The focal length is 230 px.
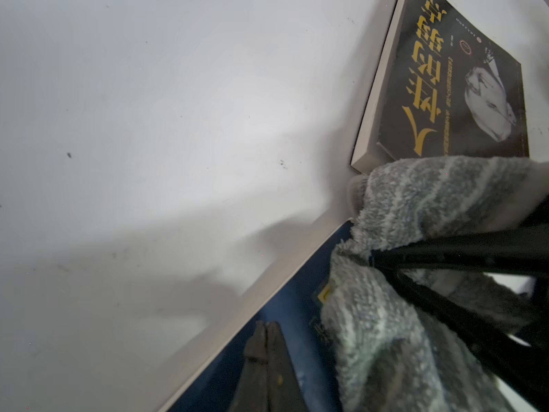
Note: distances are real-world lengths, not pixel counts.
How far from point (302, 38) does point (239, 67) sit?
60 millimetres

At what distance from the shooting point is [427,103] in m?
0.16

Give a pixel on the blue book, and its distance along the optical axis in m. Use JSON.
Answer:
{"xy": [296, 285], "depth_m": 0.113}

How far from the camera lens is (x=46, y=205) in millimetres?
90

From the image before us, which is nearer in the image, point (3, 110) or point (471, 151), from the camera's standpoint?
point (3, 110)

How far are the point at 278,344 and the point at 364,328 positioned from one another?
35 millimetres

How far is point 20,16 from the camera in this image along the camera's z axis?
10.6cm

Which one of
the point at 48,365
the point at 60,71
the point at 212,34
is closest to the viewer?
the point at 48,365

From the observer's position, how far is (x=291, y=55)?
0.516 ft

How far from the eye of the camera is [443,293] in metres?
0.10

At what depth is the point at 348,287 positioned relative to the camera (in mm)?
99

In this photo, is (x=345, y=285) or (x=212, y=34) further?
(x=212, y=34)

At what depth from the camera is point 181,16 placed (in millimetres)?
136

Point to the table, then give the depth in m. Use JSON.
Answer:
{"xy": [114, 124], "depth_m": 0.106}

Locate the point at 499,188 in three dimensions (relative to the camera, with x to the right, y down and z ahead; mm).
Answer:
(84, -6, 90)

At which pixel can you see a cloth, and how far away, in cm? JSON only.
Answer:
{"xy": [417, 199], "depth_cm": 10.0}

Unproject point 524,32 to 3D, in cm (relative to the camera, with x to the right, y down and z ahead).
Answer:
(32.1, -20.9, 30.7)

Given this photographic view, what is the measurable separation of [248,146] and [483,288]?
121mm

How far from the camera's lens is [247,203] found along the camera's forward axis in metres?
0.12

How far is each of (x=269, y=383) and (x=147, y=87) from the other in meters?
0.13
